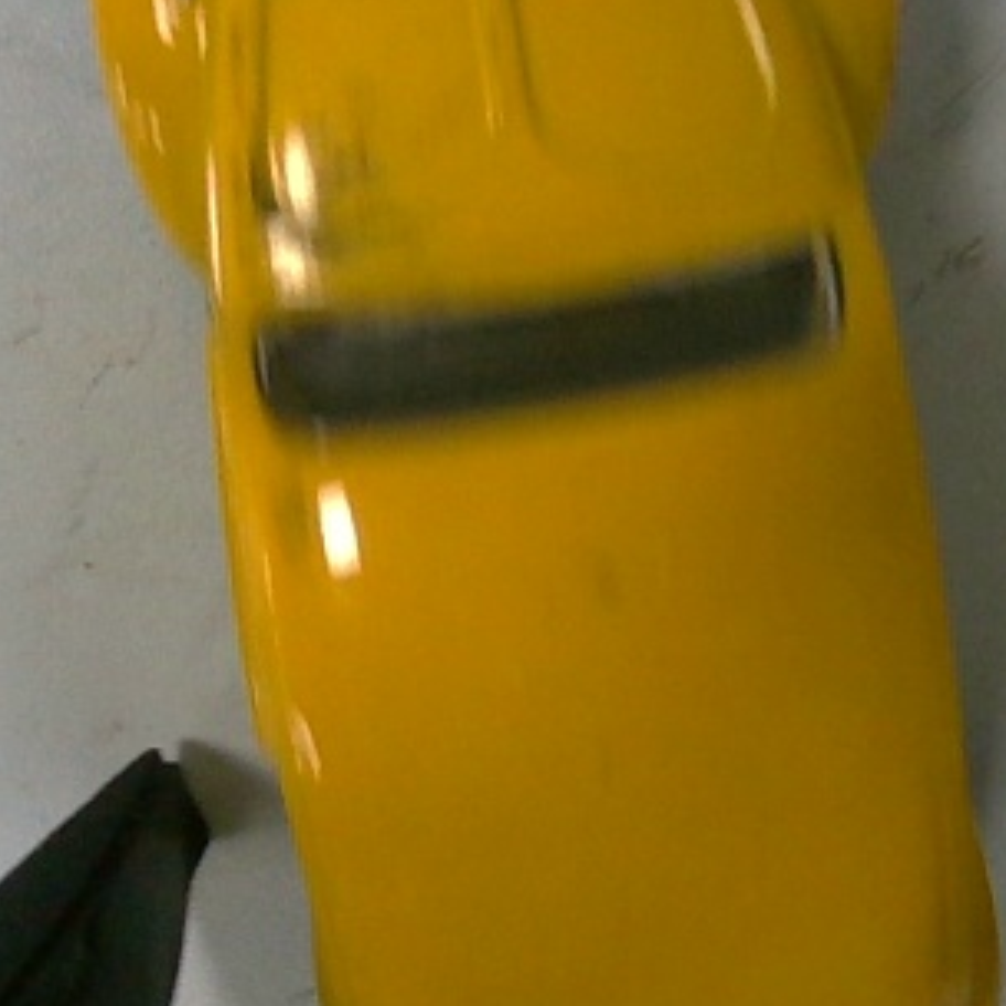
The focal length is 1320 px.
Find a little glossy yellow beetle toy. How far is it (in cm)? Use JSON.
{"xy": [498, 24], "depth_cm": 7.0}
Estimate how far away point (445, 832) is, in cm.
7.5
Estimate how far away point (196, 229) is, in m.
0.077
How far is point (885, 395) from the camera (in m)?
0.076
